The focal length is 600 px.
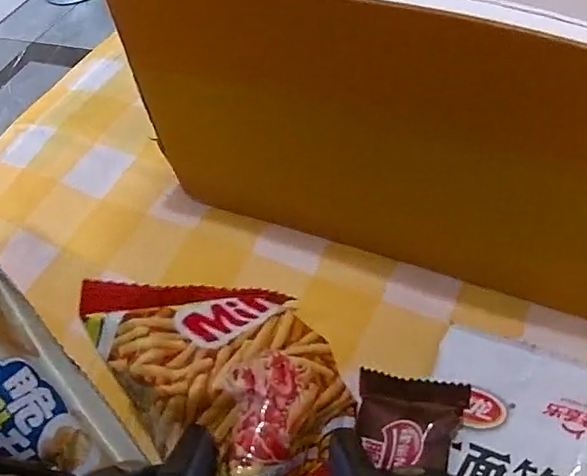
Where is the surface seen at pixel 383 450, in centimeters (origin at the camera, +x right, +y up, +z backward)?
(2.5, -5.7, -15.5)

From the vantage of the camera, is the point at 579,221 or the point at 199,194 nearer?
the point at 579,221

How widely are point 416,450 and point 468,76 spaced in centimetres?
10.2

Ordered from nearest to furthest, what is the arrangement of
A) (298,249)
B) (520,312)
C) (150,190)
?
(520,312), (298,249), (150,190)

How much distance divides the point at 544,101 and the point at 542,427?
0.09 meters

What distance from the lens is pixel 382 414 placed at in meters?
0.16

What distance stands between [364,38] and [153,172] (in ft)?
0.50

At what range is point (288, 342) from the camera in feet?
0.57

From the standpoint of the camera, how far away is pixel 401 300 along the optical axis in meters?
0.23

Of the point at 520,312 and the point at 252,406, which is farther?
the point at 520,312

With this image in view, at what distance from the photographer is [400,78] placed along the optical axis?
166 mm

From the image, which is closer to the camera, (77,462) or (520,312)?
(77,462)

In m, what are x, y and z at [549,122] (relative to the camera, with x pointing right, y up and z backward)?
(0.070, 0.033, -0.153)

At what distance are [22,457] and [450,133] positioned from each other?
158mm

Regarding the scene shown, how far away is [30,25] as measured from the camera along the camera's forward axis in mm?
1254

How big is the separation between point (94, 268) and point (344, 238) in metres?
0.11

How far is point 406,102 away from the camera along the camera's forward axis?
0.564 feet

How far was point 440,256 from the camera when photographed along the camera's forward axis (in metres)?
0.22

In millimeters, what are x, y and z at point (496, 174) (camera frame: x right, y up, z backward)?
(62, 21, -177)

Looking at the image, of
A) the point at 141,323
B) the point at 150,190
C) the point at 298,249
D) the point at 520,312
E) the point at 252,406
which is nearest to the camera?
the point at 252,406

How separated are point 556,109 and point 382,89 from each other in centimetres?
5.1

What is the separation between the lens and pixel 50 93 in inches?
13.32

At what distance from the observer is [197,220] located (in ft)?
0.86
